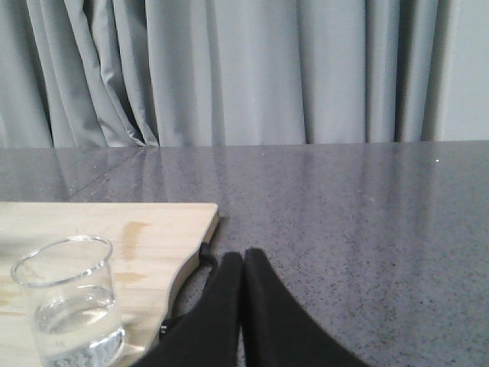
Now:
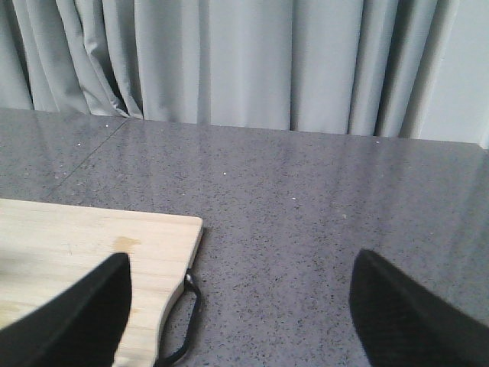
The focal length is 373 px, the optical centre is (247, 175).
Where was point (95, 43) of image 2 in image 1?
[111, 73]
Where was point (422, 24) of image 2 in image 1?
[426, 24]
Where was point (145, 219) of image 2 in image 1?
[158, 207]
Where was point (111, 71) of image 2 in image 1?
[126, 100]
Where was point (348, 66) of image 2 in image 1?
[358, 72]
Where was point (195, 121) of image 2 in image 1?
[209, 144]
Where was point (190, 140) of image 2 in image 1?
[205, 156]
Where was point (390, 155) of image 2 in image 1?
[414, 154]
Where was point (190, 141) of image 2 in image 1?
[205, 157]
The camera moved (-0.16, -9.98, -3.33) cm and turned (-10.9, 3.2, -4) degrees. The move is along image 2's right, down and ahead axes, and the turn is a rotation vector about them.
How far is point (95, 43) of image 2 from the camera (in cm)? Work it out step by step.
Same point in image 1: (111, 73)
Lens distortion: small
Without the rotation = (111, 73) rotated by (10.9, -3.2, 4) degrees = (86, -23)
Shift in y = -23 - 43 = -66 px
Pixels from centre = -23 - 175 = -198 px
Depth = (focal length · move down - pixels from centre · move ahead) / shift = (373 · (-9.98) - (-198) · (-3.33)) / (-66) = (-3722.54 - 659.34) / (-66) = -4381.88 / (-66) = 66.4 cm
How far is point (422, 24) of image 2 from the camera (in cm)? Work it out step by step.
Same point in image 1: (426, 24)
Lens distortion: small
Without the rotation = (426, 24) rotated by (10.9, -3.2, 4) degrees = (430, -47)
Shift in y = -47 - 24 = -71 px
Pixels from centre = -47 - 175 = -222 px
Depth = (focal length · move down - pixels from centre · move ahead) / shift = (373 · (-9.98) - (-222) · (-3.33)) / (-71) = (-3722.54 - 739.26) / (-71) = -4461.8 / (-71) = 62.8 cm
